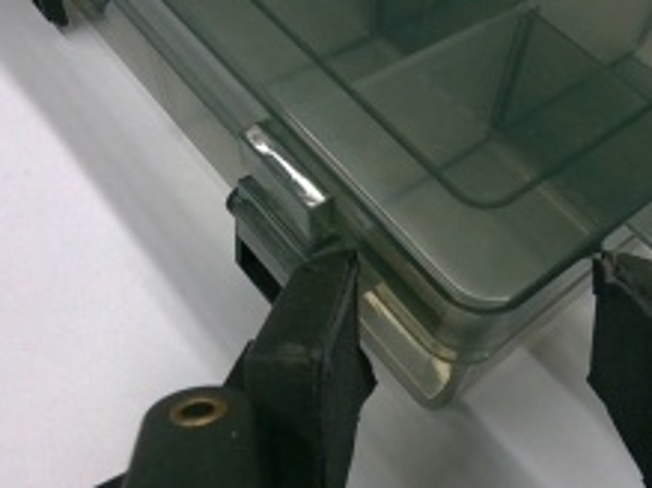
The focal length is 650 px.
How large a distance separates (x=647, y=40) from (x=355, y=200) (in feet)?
0.227

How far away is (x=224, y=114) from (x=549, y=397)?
3.32 inches

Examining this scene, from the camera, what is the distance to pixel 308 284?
0.084m

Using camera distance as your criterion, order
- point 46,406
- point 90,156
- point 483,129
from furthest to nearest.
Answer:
point 90,156, point 46,406, point 483,129

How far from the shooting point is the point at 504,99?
0.095 m

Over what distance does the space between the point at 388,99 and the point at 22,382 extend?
0.091 meters

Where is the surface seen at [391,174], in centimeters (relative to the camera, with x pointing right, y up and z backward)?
(0.9, 0.9, -8.6)

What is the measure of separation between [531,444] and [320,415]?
0.072m

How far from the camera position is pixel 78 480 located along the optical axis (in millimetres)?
122

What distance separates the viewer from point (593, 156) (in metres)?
0.089

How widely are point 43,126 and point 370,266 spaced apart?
0.114 metres

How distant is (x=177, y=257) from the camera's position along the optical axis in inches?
5.86

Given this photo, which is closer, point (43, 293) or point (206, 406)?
point (206, 406)

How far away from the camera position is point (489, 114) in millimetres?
93

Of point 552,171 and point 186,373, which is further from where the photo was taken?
point 186,373

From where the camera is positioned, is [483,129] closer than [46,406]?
Yes

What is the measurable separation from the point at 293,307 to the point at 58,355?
0.077 metres

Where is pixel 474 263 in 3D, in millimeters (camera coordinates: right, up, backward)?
(19, -2, -79)

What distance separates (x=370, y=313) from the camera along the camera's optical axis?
0.319 ft

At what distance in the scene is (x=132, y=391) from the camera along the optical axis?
0.432 ft

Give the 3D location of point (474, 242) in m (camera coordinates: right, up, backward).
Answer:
(0.019, 0.000, -0.080)

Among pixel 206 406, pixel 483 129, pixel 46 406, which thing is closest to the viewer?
pixel 206 406

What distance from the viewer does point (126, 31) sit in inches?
5.98
